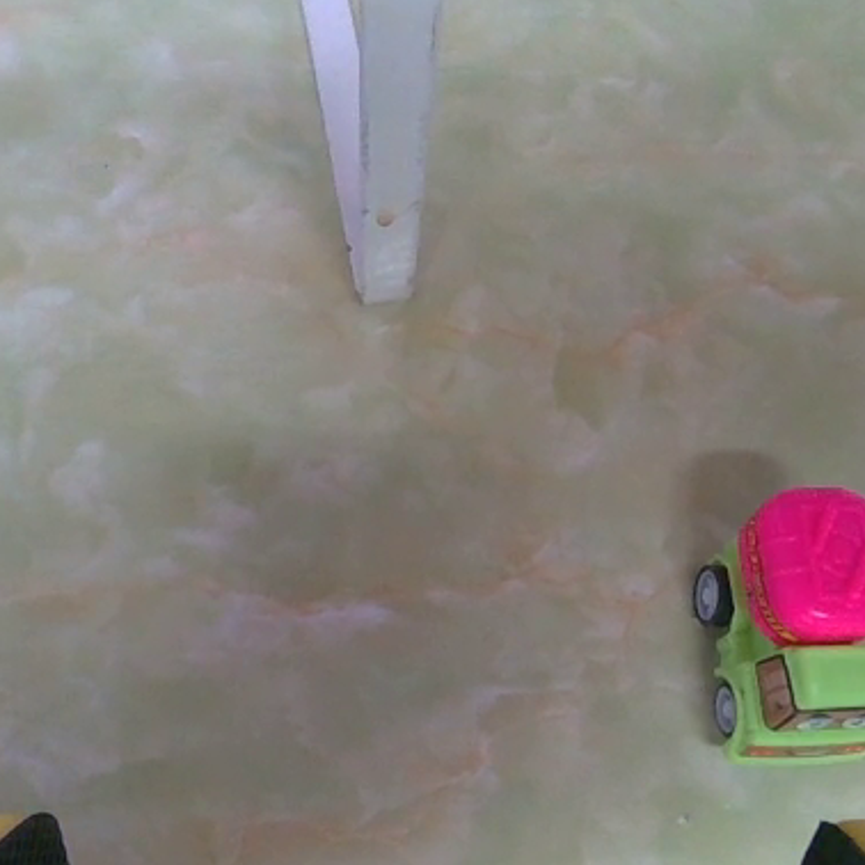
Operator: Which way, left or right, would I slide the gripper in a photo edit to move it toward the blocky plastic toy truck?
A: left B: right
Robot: B
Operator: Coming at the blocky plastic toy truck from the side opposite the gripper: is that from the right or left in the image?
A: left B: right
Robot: B
